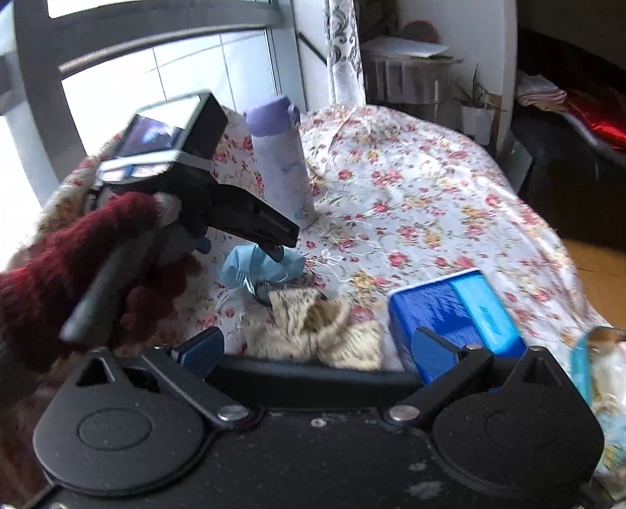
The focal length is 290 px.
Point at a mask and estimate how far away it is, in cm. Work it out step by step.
Position in the image: (250, 266)
Opposite edges: (222, 268), (304, 259)
Size in pixels = √((304 − 222)² + (268 − 259)²) = 82 px
Real size ≈ 8.9 cm
Depth = focal length × real size ÷ size in pixels = 290 × 8.9 ÷ 82 = 31.5 cm
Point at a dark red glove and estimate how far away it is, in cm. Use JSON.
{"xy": [78, 266], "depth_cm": 11.9}
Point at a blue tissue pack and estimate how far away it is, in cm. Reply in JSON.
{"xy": [454, 309], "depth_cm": 20.6}
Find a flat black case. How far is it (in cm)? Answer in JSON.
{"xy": [313, 378], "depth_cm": 18.2}
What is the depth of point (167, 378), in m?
0.065
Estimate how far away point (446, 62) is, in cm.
65.1
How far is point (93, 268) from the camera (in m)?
0.127
